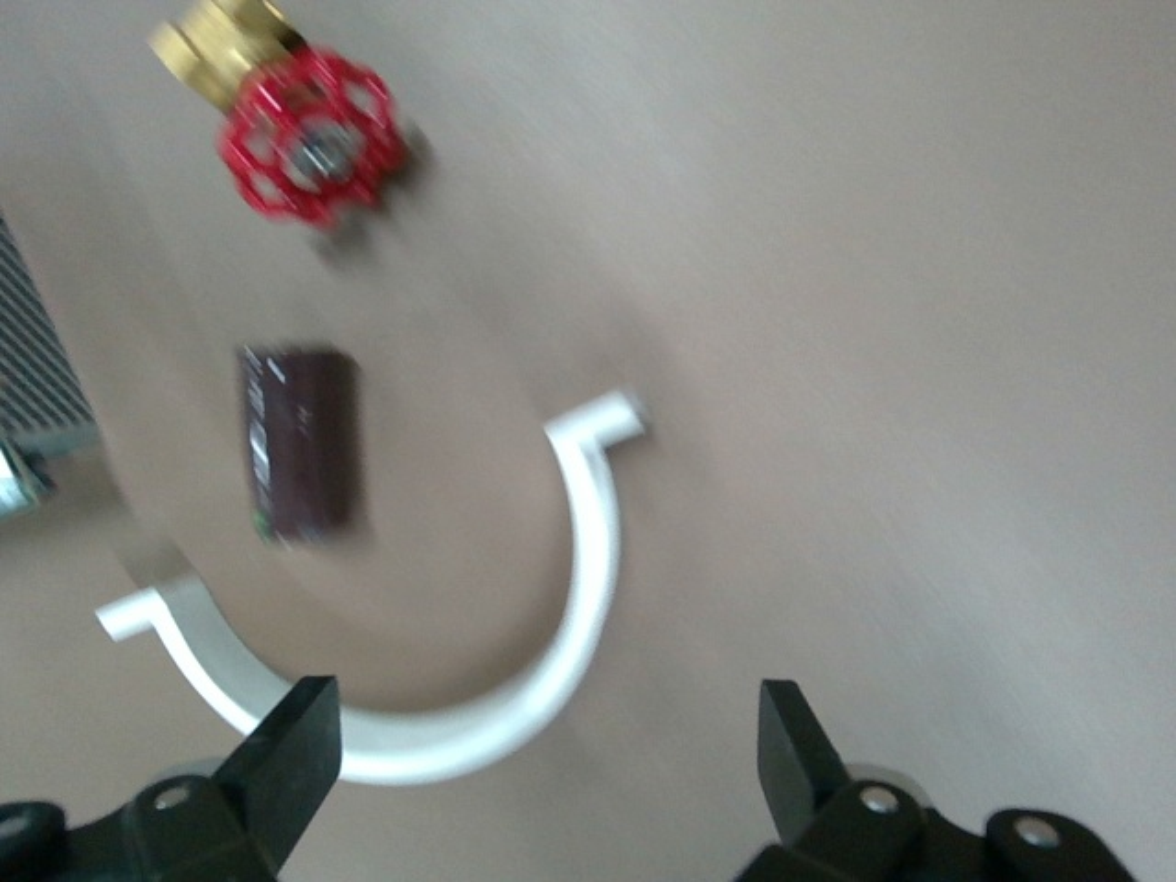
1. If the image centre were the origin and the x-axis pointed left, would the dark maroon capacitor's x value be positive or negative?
positive
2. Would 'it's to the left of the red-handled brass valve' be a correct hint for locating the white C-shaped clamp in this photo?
no
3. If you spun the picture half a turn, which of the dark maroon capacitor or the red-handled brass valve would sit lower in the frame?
the red-handled brass valve
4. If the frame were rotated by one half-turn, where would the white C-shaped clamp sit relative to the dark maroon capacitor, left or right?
left
